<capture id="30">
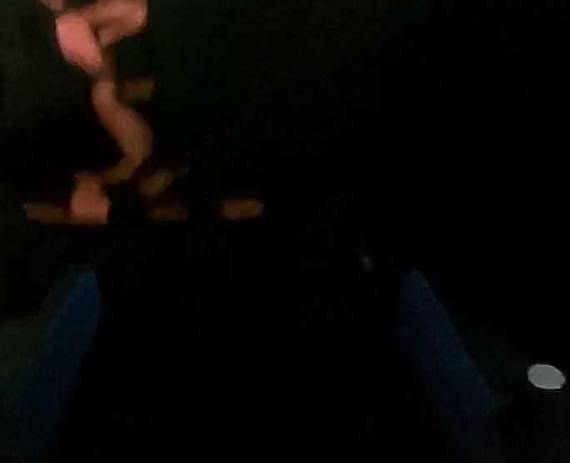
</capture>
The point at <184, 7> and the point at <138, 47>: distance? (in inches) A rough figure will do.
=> 1 inch
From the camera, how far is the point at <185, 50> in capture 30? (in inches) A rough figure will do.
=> 8 inches
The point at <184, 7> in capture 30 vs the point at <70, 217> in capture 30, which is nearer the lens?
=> The point at <70, 217> in capture 30
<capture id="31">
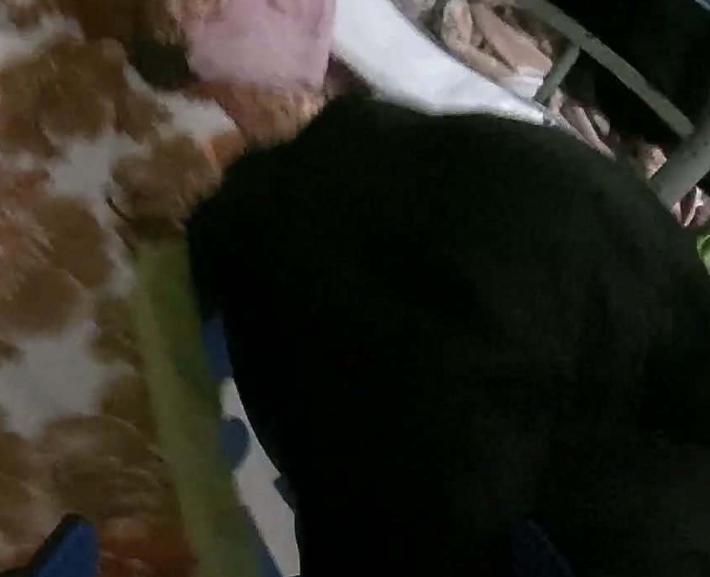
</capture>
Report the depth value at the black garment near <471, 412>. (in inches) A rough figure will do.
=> 5 inches
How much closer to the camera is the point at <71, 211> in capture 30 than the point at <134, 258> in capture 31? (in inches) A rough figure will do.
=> 9 inches
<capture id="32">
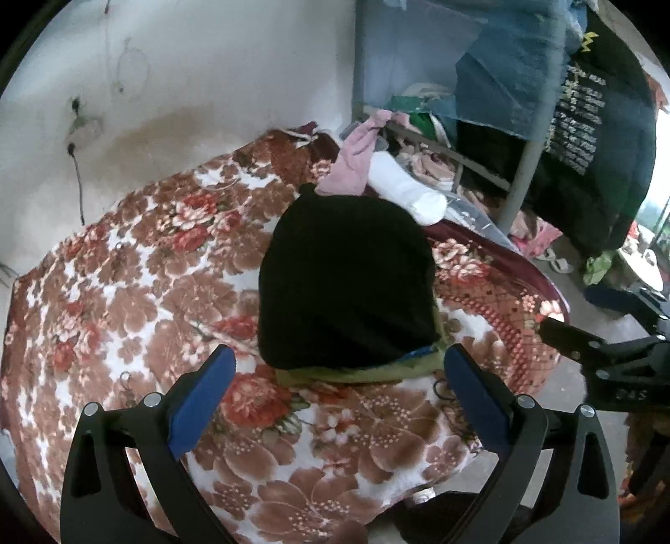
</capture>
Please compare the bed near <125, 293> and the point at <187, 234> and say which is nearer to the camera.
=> The bed near <125, 293>
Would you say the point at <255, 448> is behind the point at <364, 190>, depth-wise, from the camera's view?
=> No
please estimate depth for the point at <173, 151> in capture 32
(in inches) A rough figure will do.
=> 32 inches
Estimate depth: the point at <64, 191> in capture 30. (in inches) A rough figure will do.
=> 7 inches
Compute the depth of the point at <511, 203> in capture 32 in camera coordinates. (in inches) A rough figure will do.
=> 23 inches
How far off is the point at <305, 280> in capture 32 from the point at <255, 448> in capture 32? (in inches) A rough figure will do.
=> 12 inches
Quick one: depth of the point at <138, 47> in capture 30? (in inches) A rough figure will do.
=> 8 inches
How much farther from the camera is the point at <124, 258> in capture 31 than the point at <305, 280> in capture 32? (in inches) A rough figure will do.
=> 3 inches
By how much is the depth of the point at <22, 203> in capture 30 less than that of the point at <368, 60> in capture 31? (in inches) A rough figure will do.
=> 18 inches
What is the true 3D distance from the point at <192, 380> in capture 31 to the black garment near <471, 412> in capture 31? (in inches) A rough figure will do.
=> 8 inches
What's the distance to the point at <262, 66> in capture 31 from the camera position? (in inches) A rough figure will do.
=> 23 inches
